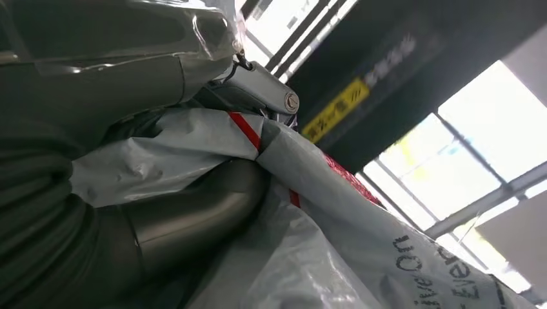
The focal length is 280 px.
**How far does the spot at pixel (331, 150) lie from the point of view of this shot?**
approximately 13.6 inches

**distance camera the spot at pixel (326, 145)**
approximately 13.7 inches

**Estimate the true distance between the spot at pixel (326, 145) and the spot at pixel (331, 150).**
approximately 0.4 inches

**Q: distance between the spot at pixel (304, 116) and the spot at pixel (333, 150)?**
approximately 2.2 inches

